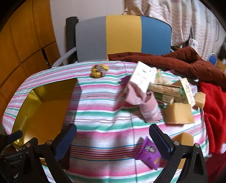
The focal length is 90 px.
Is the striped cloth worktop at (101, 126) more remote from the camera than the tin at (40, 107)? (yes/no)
No.
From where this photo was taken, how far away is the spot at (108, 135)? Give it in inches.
Roughly 7.5 in from the viewpoint.
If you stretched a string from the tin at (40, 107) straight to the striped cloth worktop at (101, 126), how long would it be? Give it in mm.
Straight line: 270 mm.
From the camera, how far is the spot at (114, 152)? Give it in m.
It's 0.164 m away.
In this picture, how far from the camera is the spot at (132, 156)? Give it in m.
It's 0.152 m away.
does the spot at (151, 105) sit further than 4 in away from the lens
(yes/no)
Yes.
